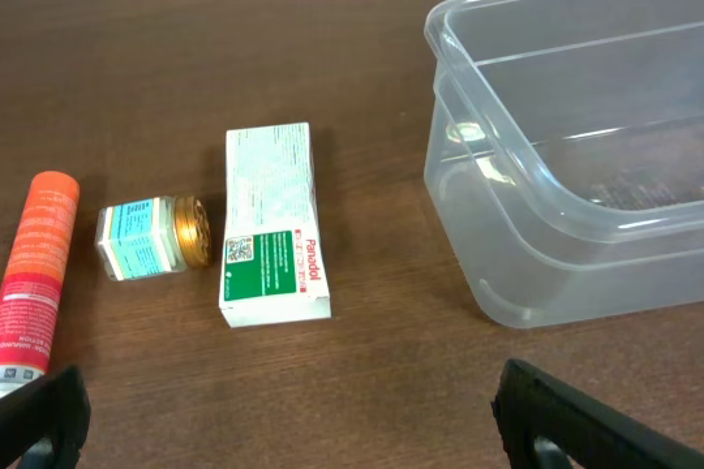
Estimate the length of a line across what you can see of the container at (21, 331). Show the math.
True size: about 2.9 cm
Edge pixels: (0, 289), (56, 308)
Size in the image = sqrt((56 - 0)^2 + (308 - 289)^2) = 59 px
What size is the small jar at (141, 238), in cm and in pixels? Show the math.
True size: about 5.6 cm
Edge pixels: (97, 246), (207, 227)
Size in the image = sqrt((207 - 97)^2 + (246 - 227)^2) = 112 px
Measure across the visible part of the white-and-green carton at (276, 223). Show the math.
True size: about 4.6 cm
Edge pixels: (226, 229), (315, 220)
Size in the image = sqrt((315 - 226)^2 + (229 - 220)^2) = 89 px
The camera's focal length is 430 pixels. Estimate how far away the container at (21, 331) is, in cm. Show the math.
Distance = focal length * true size / size in the image = 430 * 2.9 / 59 = 21.1 cm
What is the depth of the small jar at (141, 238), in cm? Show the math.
Distance = focal length * true size / size in the image = 430 * 5.6 / 112 = 21.5 cm
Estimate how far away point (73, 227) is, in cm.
26.5
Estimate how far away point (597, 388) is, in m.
0.184
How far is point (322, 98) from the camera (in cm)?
31.5
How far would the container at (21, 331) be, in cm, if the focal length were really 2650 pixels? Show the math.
Distance = focal length * true size / size in the image = 2650 * 2.9 / 59 = 130.3 cm
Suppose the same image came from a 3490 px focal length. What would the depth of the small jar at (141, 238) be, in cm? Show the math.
Distance = focal length * true size / size in the image = 3490 * 5.6 / 112 = 174.5 cm
